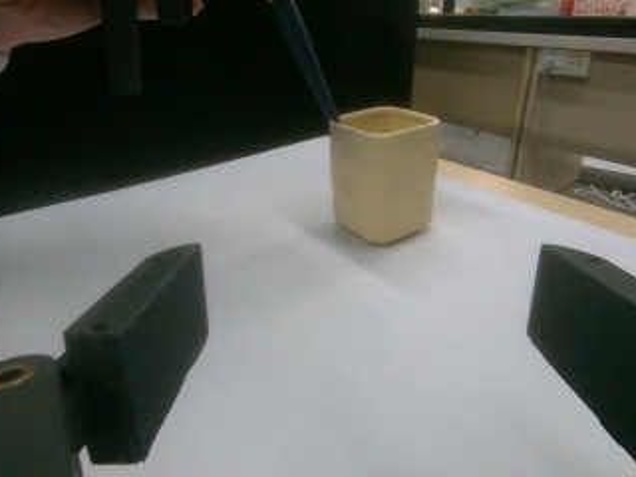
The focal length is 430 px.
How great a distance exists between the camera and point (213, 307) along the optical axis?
0.345m

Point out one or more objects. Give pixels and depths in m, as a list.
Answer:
- white table (305,336): 0.309 m

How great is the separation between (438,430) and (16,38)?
0.359 metres

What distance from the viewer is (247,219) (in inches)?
18.72

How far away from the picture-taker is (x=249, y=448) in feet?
0.772

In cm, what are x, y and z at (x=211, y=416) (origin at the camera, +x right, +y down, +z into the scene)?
(-6.2, 10.4, 25.4)

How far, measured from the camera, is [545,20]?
54.66 inches

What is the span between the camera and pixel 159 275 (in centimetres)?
8.3

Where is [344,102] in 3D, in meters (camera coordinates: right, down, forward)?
(0.081, -0.410, 1.298)

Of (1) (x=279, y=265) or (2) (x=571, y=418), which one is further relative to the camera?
(1) (x=279, y=265)

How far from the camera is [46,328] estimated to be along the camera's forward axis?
0.329 meters

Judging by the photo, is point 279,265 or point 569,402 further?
point 279,265

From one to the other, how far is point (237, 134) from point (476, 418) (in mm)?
1025

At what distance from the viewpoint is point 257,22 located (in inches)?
41.32

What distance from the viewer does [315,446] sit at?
23.4 centimetres

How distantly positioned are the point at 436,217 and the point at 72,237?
38.3 centimetres

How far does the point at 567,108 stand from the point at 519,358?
1.626m

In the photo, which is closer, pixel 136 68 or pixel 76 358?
pixel 76 358
